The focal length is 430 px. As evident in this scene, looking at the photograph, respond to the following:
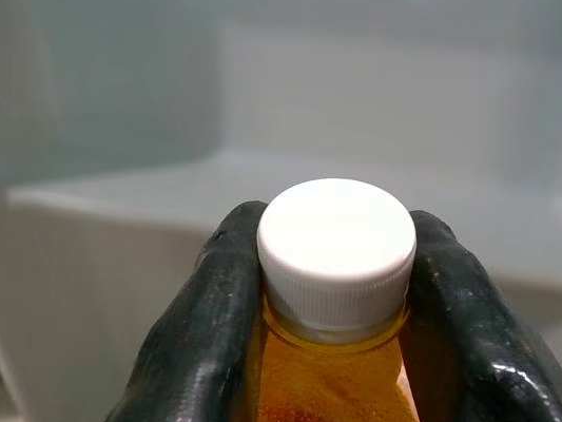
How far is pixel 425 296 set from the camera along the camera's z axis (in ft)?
0.23

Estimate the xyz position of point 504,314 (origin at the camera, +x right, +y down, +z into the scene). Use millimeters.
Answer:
(32, 15, 59)

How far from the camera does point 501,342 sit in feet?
0.18

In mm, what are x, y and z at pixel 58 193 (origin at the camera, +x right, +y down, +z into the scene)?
(-123, -10, 240)

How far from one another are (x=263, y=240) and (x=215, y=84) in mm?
174

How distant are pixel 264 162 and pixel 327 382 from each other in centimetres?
17.4

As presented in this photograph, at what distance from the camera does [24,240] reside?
0.809 feet

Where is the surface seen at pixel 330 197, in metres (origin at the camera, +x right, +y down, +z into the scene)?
(0.010, -0.003, 0.081)

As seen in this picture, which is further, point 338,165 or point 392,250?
point 338,165

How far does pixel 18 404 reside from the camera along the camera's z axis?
1.028 feet

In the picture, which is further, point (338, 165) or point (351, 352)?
point (338, 165)

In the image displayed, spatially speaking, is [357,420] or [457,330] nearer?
[457,330]

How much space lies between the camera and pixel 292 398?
83mm

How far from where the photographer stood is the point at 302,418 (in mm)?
86

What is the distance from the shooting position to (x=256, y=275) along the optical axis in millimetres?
69

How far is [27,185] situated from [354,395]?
231 mm

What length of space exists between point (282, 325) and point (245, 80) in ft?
0.57

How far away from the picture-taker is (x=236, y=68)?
8.69 inches

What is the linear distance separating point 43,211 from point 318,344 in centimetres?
21.0

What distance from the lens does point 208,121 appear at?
0.24 m

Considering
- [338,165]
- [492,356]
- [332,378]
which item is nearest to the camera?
[492,356]

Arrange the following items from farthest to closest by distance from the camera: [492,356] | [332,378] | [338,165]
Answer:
[338,165] > [332,378] > [492,356]
